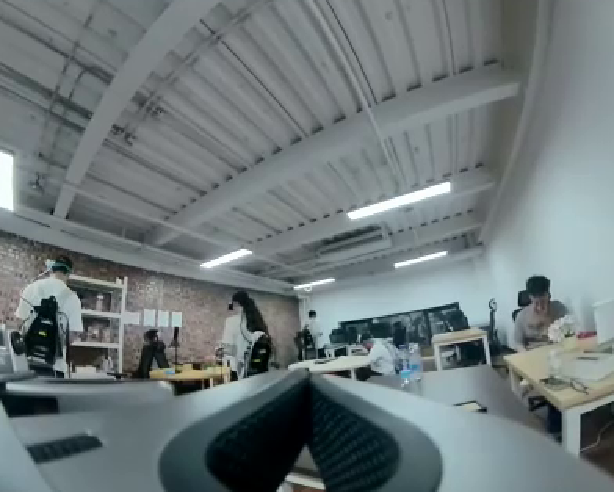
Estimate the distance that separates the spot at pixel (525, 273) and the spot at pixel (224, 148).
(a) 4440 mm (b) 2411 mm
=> a
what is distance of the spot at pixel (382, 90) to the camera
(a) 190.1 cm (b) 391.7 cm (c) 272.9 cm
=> a
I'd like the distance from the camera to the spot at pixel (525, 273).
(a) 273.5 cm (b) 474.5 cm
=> a
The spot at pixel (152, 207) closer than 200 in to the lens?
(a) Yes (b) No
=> a
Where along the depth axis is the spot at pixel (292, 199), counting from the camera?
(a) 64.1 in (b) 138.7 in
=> b
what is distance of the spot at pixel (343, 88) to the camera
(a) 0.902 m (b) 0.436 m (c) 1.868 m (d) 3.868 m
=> c
